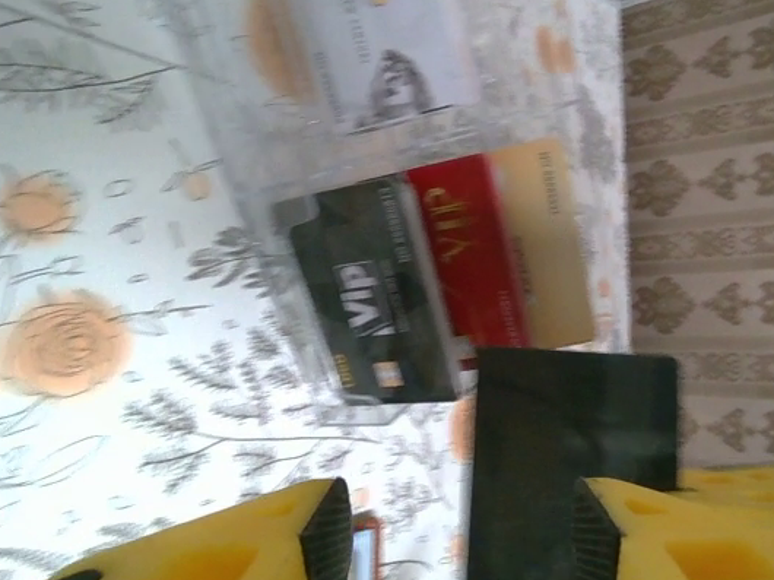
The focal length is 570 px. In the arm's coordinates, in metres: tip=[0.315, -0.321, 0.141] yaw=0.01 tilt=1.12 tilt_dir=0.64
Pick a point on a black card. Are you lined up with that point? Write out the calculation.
Black card: at (362, 250)
Going straight down, the gripper lands at: (81, 448)
Error right in the image ≈ 0.075 m
Error up in the image ≈ 0.063 m
Image right, in the arm's axes = (cos(yaw), sin(yaw)) = (cos(0.01), sin(0.01)) = (1.000, 0.010)
Image up, in the arm's axes = (-sin(yaw), cos(yaw)) = (-0.010, 1.000)
Move = error right × image right + error up × image up = 0.075 × (1.000, 0.010) + 0.063 × (-0.010, 1.000) = (0.074, 0.064) m
New position = tip + move = (0.315, -0.321) + (0.074, 0.064) = (0.389, -0.257) m
Length of the move = √(0.074² + 0.064²) = 0.098 m
Lined up (within 0.02 m)? 0.098 ≥ 0.02, so no
